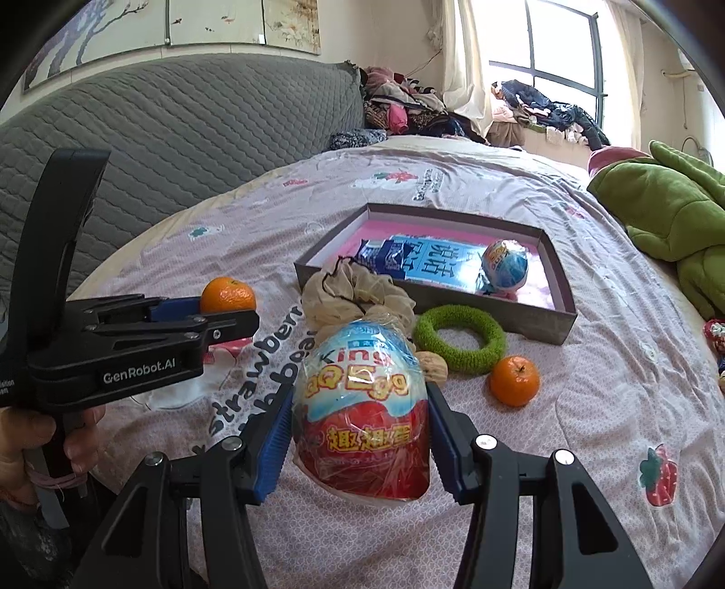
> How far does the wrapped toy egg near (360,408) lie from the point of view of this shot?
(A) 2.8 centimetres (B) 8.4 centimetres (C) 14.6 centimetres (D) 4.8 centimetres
B
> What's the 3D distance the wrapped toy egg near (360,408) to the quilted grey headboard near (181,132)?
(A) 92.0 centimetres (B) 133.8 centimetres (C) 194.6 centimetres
A
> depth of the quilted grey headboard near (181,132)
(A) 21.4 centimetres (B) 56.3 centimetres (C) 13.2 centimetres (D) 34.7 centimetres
B
